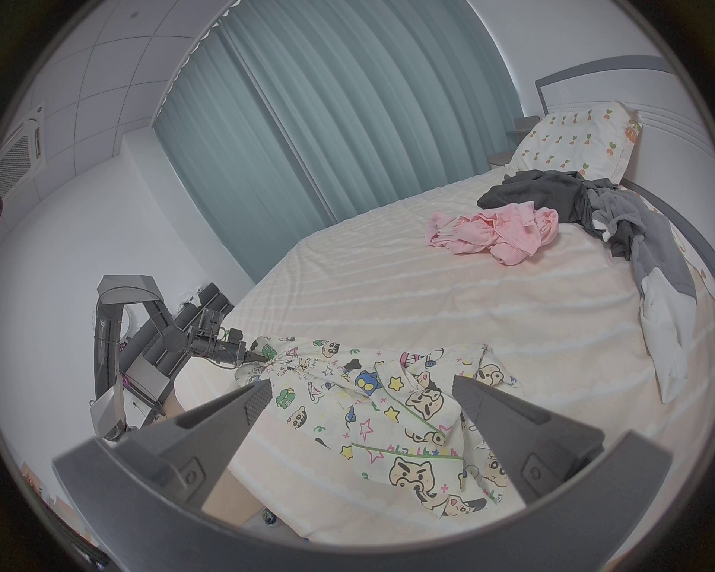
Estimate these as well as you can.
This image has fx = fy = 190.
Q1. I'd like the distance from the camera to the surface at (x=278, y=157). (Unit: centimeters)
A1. 140.0cm

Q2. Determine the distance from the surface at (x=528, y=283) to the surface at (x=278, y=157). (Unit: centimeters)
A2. 186.1cm

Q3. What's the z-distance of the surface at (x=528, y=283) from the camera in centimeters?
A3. 28.4cm

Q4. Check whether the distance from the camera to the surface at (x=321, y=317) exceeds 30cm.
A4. yes

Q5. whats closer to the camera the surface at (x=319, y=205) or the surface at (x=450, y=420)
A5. the surface at (x=450, y=420)

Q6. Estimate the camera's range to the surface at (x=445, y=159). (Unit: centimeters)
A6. 115.0cm

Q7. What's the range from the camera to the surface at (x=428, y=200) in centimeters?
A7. 91.0cm

